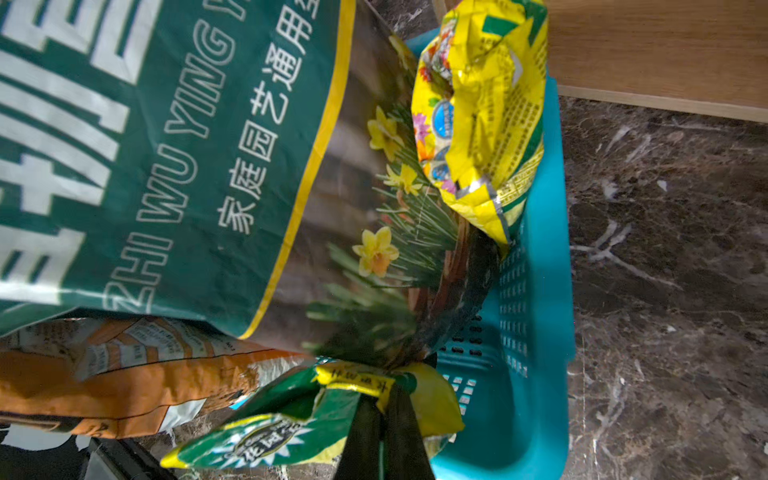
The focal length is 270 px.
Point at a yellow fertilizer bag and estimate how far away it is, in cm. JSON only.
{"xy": [481, 79], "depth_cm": 9.3}
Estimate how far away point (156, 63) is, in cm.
7.8
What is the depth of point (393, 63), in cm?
12.6
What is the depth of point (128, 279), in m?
0.075
